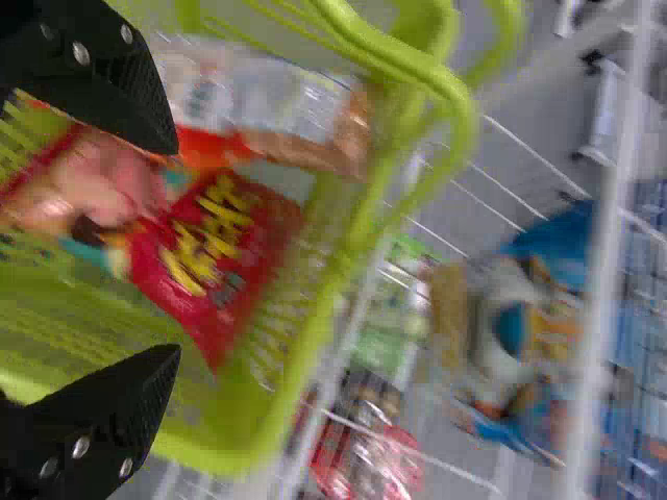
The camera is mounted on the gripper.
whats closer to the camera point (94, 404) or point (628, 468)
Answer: Point (94, 404).
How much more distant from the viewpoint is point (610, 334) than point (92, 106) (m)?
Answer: Approx. 0.209 m.
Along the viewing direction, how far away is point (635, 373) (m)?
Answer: Approx. 0.312 m.
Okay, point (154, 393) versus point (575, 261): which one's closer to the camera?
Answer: Point (154, 393).
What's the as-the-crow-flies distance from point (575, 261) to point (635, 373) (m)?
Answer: Approx. 0.104 m.
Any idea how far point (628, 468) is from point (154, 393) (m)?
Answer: Approx. 0.335 m.
